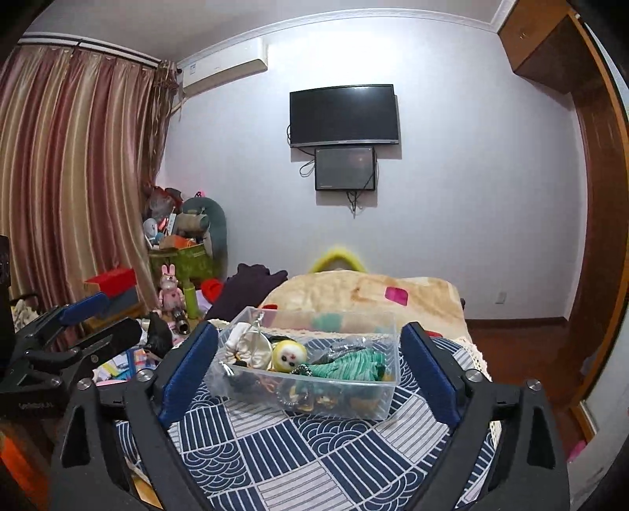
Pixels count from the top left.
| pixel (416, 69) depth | 117.3 cm |
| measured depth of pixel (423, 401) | 23.9 cm |
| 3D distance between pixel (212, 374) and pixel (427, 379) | 28.4 cm |
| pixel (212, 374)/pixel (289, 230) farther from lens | pixel (289, 230) |
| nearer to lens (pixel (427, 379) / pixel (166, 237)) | pixel (427, 379) |
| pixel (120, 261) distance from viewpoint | 144.5 cm |
